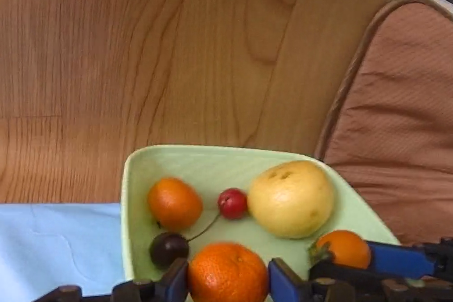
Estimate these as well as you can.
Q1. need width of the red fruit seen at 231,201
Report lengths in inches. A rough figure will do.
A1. 1

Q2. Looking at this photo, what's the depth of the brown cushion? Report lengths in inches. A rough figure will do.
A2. 12

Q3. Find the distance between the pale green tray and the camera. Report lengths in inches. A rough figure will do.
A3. 10

